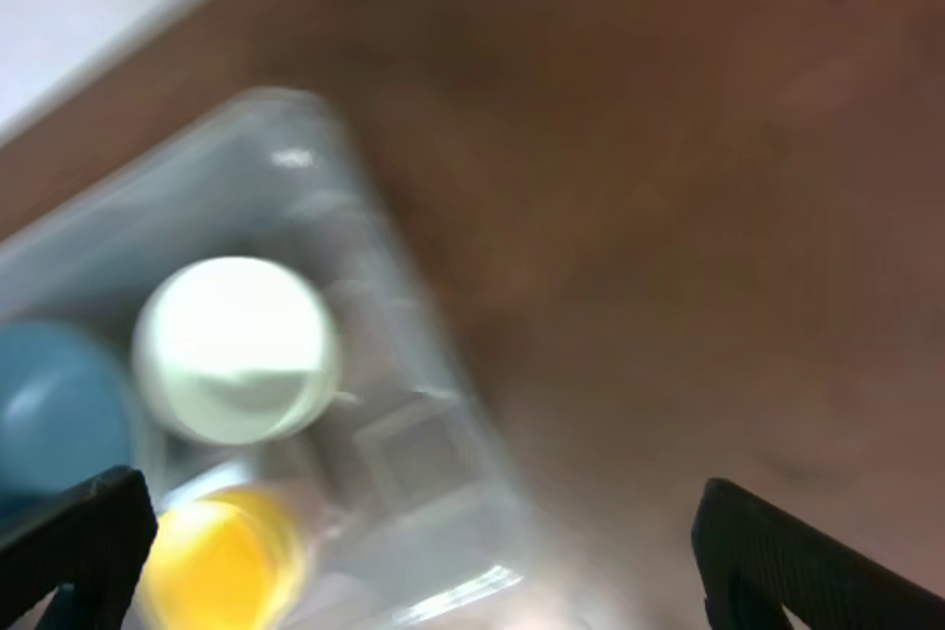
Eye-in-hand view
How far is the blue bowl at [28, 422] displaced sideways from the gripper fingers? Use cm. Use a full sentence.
To be in line with the blue bowl at [28, 422], the fingertips should slide 28.3 cm left.
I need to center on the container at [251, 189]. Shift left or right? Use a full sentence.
Relative to the end effector, the container at [251, 189] falls on the left.
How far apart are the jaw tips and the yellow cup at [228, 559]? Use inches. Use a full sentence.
The yellow cup at [228, 559] lies roughly 9.7 in from the fingertips.
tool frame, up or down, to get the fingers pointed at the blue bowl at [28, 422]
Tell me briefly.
It's down in the gripper's frame.
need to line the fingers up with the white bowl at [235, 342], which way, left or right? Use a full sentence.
To grasp the white bowl at [235, 342], the jaws have to slide left.
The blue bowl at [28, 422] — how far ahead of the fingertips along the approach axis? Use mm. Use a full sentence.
Ignoring sideways offset, the blue bowl at [28, 422] is ahead of the fingertips along the tool axis by 266 mm.
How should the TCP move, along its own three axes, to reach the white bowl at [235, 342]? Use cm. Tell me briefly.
It's 12.5 cm left, 10.9 cm down and 27.4 cm forward.
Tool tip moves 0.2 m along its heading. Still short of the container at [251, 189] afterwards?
Yes.
